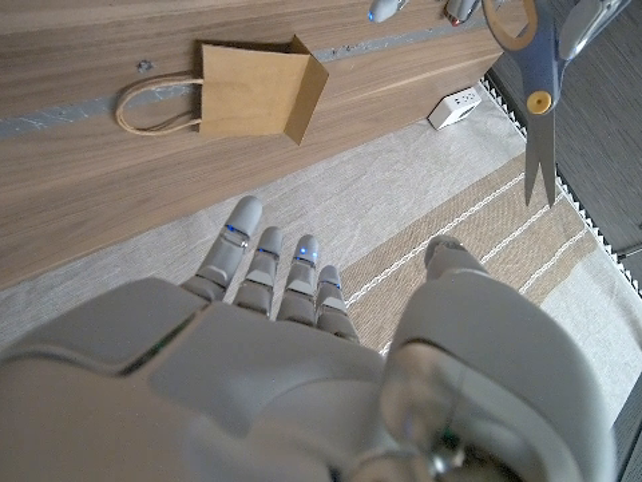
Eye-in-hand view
Please tell me the depth of the scissors at pixel 537,82 as seen from the camera. (Unit: centimeters) A rough figure will do.
21 cm
Measure the straight-line distance from the scissors at pixel 537,82 to point 113,185. (Unit: centimeters) A rough figure will do.
46 cm
In three-dimensional space, how far apart are point 320,209 and the bag at pixel 257,91 (centimeters)? A rough figure will do.
30 cm
How far is point 34,123 from point 206,154 (centimeters)? A rough figure will do.
18 cm
Where along the depth axis is the bag at pixel 257,91, counting from the camera (centimeters)? A rough figure will do.
36 cm
